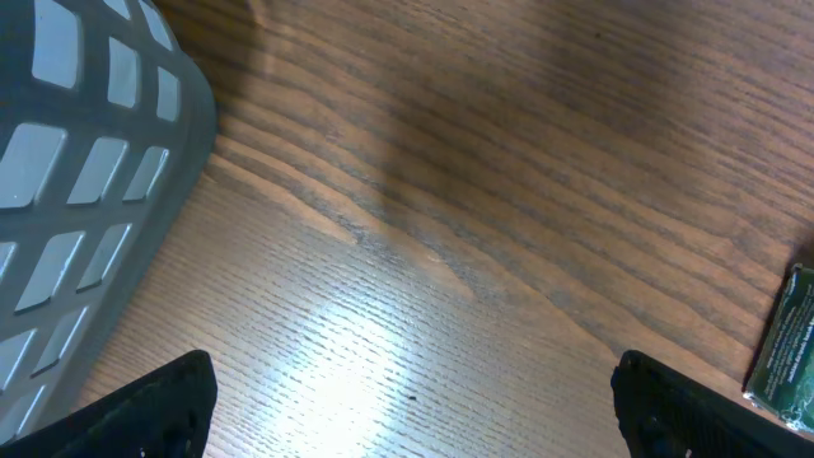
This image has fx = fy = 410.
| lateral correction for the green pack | Right |
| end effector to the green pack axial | 2.2 inches |
